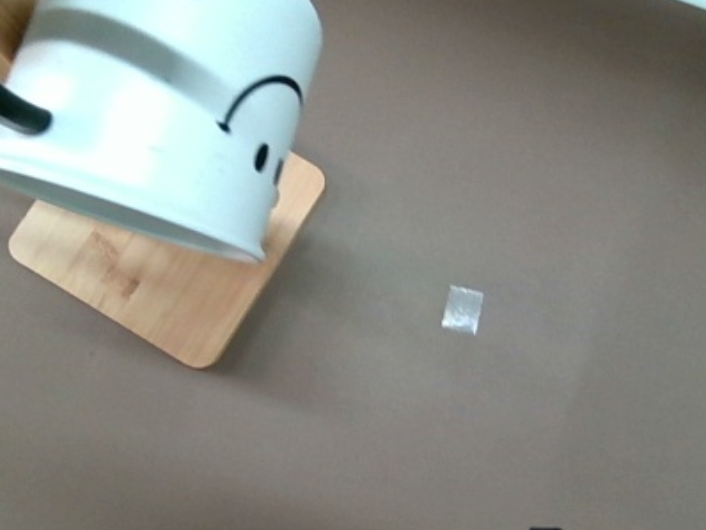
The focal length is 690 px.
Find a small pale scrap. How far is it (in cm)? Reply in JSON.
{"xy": [463, 302], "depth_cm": 47.5}
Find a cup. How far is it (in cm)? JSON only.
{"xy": [144, 112], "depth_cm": 18.8}
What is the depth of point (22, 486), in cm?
44.2
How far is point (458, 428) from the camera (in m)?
0.462
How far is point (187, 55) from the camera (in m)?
0.192
